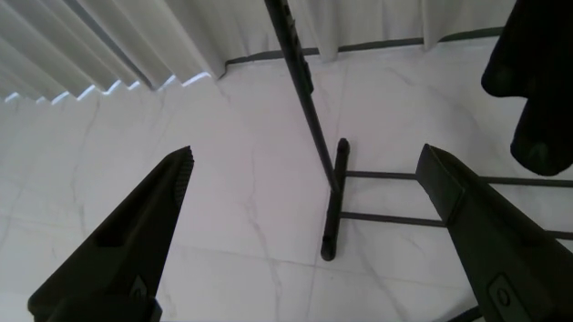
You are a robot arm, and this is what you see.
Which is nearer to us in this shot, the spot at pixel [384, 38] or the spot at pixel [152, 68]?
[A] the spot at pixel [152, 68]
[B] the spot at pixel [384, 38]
[B] the spot at pixel [384, 38]
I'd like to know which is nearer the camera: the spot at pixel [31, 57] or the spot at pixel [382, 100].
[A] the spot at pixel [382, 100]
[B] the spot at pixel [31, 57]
[A] the spot at pixel [382, 100]
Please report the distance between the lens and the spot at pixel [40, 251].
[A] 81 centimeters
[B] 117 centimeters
[B] 117 centimeters
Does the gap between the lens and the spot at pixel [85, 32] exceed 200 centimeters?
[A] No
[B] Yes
[A] No
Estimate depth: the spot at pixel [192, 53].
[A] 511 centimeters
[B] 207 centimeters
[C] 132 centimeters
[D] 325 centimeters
[C] 132 centimeters
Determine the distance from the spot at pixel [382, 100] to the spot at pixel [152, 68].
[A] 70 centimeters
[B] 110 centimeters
[B] 110 centimeters
